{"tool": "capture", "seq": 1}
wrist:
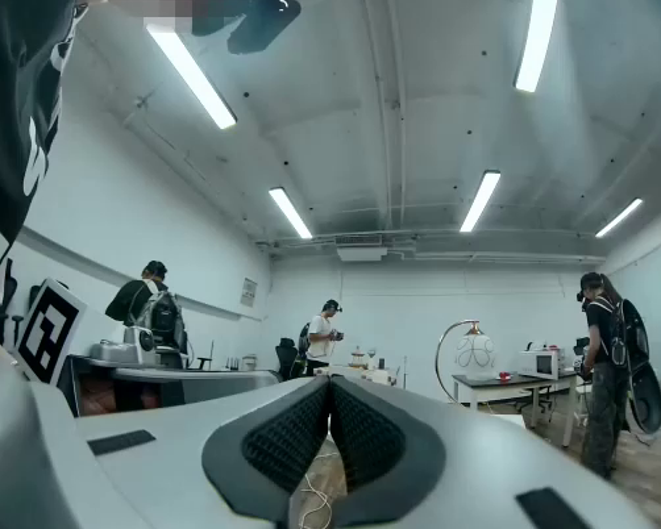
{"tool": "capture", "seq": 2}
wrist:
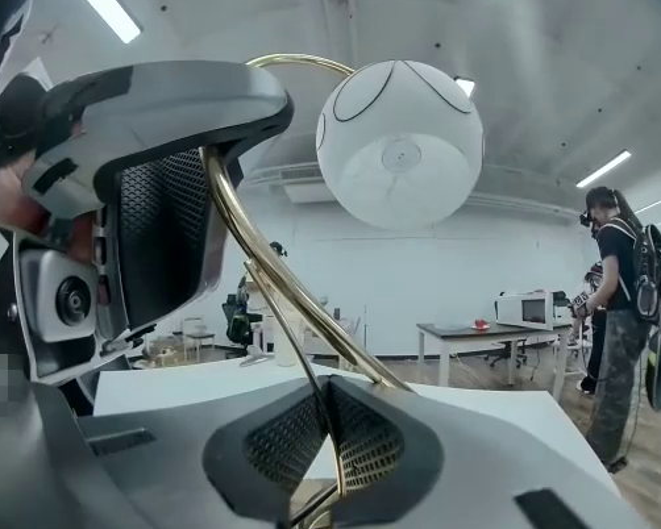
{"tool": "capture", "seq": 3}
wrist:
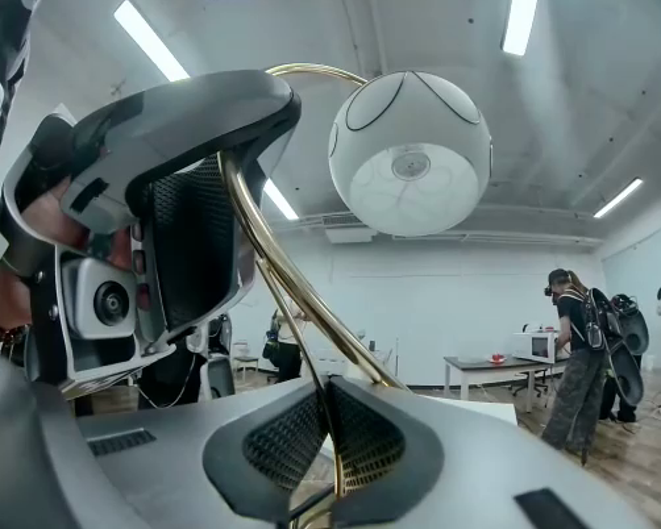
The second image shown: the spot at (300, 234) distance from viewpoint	365 cm.
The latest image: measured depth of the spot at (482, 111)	187 cm.
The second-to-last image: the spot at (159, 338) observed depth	248 cm.
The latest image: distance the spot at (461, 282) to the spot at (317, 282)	285 cm.
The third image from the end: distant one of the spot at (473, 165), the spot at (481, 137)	The spot at (473, 165).
